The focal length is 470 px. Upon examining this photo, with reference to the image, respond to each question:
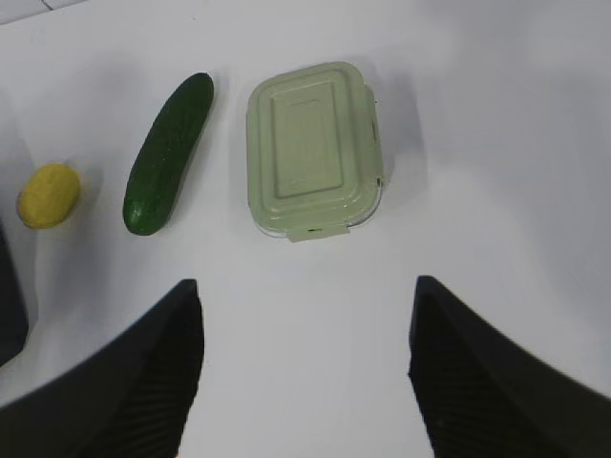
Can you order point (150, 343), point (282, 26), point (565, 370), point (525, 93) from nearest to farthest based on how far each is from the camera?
point (150, 343)
point (565, 370)
point (525, 93)
point (282, 26)

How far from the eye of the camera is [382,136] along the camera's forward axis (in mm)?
413

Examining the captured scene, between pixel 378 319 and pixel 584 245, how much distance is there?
156 mm

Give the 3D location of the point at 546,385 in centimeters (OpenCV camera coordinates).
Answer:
(3.7, 2.7, 7.3)

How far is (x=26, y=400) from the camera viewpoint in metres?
0.07

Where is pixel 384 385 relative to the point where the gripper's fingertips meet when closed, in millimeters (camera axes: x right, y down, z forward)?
(57, 101, 220)

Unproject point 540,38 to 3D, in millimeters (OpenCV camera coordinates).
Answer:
(198, -147, 402)

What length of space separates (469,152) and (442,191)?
40mm

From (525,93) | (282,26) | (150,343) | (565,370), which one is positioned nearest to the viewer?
(150,343)

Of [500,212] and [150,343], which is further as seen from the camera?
[500,212]

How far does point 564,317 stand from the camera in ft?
1.06

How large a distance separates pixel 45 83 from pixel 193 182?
0.878 feet

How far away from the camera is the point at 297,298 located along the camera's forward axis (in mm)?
383

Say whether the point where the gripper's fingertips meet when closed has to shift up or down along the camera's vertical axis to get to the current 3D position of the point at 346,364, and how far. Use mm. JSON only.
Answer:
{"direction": "down", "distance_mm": 90}

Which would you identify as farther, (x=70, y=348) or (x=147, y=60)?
(x=147, y=60)

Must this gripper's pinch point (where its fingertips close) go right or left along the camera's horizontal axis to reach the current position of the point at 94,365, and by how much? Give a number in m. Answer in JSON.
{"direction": "left", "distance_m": 0.035}

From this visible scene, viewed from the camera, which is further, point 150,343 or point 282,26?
point 282,26

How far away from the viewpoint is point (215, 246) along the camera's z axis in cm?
42.3

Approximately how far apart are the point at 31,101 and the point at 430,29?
46.5 cm

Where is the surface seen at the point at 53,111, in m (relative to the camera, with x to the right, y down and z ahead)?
(-0.295, -0.116, 0.549)

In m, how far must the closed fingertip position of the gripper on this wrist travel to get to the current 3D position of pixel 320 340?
0.26

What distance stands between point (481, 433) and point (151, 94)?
505 millimetres

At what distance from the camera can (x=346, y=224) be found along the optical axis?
338mm

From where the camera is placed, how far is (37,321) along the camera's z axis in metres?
0.45

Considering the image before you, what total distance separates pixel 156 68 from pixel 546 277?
441mm

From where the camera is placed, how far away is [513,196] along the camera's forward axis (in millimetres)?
362

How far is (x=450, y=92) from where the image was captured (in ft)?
1.34
